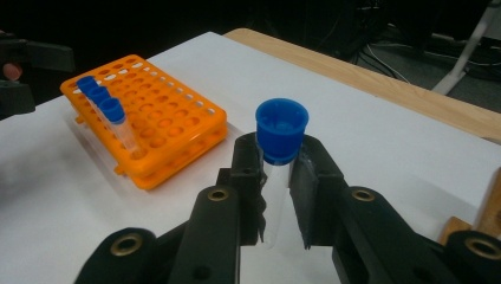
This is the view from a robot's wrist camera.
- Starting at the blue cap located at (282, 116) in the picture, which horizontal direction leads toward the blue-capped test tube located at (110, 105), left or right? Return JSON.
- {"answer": "left"}
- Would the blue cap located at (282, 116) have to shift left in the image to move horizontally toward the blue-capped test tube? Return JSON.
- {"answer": "yes"}
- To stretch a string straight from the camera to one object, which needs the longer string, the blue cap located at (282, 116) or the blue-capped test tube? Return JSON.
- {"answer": "the blue-capped test tube"}
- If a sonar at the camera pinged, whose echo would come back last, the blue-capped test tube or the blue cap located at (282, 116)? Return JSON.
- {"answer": "the blue-capped test tube"}
